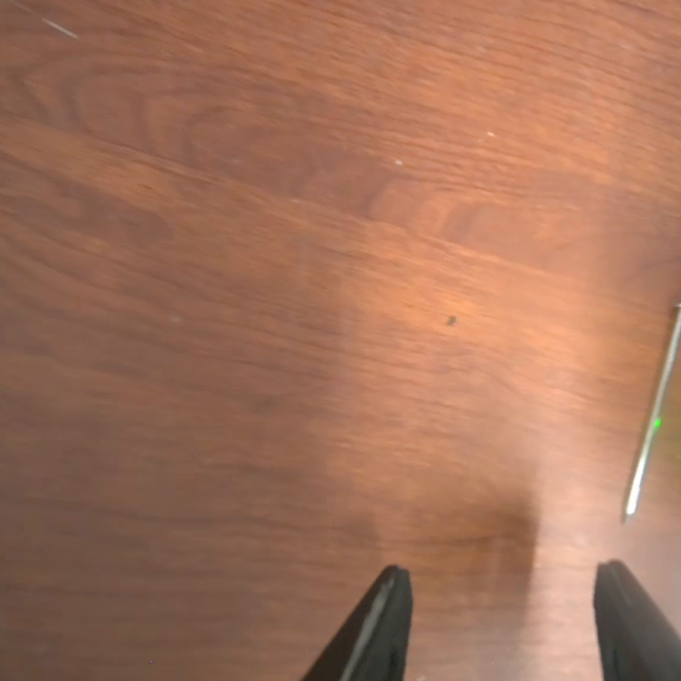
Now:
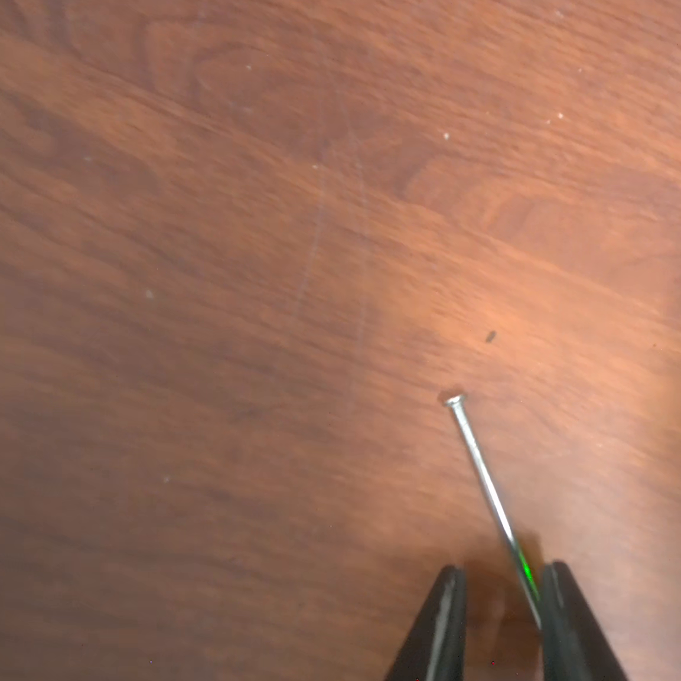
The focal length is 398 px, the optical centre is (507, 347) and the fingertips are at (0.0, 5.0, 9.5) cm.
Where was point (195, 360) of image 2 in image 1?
[218, 366]
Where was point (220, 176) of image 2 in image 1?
[219, 218]
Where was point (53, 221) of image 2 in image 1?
[90, 270]
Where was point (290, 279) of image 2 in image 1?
[285, 293]
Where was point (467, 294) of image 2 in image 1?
[429, 289]
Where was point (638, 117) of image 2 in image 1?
[555, 127]
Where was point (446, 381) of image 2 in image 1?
[419, 360]
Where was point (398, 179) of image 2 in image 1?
[364, 202]
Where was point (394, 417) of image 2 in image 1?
[381, 393]
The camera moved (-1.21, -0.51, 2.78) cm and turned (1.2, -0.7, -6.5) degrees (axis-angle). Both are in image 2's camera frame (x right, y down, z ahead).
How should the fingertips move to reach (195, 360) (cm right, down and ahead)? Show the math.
Match in image 1: (218, 366)
Lens distortion: small
Corrected for the turn = (218, 366) rotated by (-1.2, 0.7, 6.5) degrees = (224, 342)
Shift in x = 224 - 195 = 29 px
Pixels from centre = 224 - 507 = -283 px
Depth = (focal length * move right - pixels from centre * move ahead) / shift = (398 * (-1.21) - (-283) * 2.78) / 29 = (-481.58 - (-786.74)) / 29 = 305.16 / 29 = 10.5 cm
Right of the camera = (x - centre x) * depth / focal length = (195 - 507) * 10.5 / 398 = -8.2 cm
Down from the camera = (y - centre y) * depth / focal length = (360 - 347) * 10.5 / 398 = 0.3 cm
Offset = (right, down, depth) - fingertips = (-8.2, 0.3, 10.5) - (0.0, 5.0, 9.5) = (-8.2, -4.7, 1.0) cm
Between the fingers? no
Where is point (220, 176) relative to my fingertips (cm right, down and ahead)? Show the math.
Match in image 1: (219, 218)
Lens distortion: small, but non-square pixels can throw off triangulation
Depth ≈ 10.8 cm
Right of the camera ≈ -7.8 cm
Down from the camera ≈ -4.4 cm
Offset = (right, down, depth) - fingertips = (-7.8, -4.4, 10.8) - (0.0, 5.0, 9.5) = (-7.8, -9.4, 1.3) cm
Between the fingers? no
